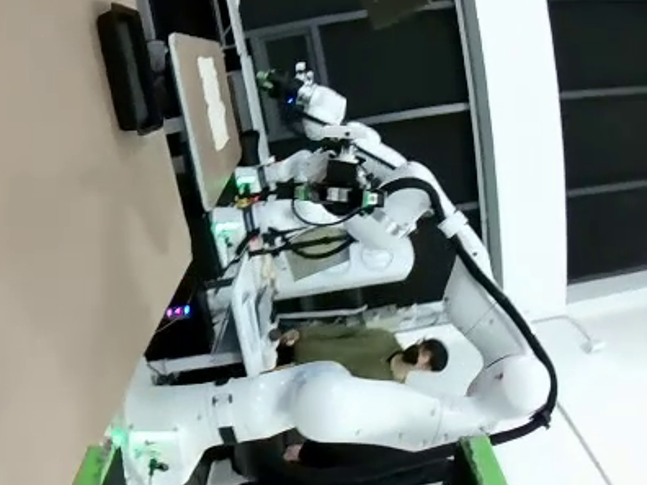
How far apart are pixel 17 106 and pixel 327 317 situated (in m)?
4.960

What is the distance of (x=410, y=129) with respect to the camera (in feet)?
16.018

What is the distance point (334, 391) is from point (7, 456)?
1.956ft

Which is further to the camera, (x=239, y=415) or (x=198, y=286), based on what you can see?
(x=198, y=286)

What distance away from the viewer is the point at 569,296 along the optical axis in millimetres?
5105

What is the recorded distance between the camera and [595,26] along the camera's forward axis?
4.448m

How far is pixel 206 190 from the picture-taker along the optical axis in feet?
6.393

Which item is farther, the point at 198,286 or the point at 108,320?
the point at 198,286

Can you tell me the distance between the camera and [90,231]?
0.609 m

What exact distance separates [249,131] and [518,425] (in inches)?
129.01

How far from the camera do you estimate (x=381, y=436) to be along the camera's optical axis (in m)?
0.900

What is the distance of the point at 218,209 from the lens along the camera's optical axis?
2.041 meters

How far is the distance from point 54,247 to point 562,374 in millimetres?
4241

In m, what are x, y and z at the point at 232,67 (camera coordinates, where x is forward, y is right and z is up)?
(4.398, -0.685, 1.355)

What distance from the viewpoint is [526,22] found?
168.32 inches

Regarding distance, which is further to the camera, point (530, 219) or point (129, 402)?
point (530, 219)

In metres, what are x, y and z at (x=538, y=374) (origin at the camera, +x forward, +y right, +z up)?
(0.911, 0.355, -0.212)

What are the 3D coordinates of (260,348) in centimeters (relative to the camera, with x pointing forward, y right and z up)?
(234.0, -25.2, -42.6)

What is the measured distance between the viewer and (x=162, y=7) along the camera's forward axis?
4.258 metres

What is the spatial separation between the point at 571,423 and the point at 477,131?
8.151ft

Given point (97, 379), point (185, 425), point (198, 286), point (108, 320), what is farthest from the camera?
point (198, 286)

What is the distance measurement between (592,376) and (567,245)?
4.706ft

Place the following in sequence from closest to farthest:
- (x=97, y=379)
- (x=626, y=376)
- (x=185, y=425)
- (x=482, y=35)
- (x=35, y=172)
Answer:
(x=35, y=172) < (x=97, y=379) < (x=185, y=425) < (x=626, y=376) < (x=482, y=35)
